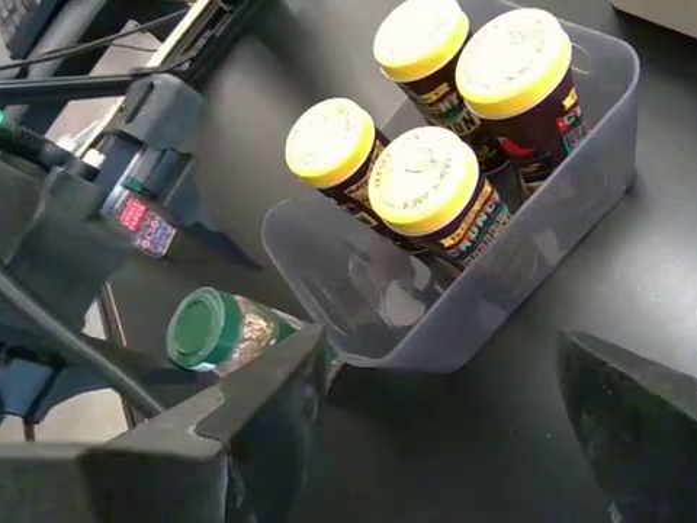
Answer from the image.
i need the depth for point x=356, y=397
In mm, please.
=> About 313 mm.
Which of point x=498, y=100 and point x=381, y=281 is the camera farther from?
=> The more distant is point x=381, y=281.
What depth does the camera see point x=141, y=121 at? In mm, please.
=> Approximately 214 mm.
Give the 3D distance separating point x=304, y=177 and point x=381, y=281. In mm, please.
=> My estimate is 116 mm.
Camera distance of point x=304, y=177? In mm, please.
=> Approximately 246 mm.
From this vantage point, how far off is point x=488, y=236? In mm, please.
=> It's about 219 mm away.
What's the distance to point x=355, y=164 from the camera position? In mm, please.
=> Its depth is about 238 mm.
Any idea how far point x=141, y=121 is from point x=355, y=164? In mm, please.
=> ~97 mm
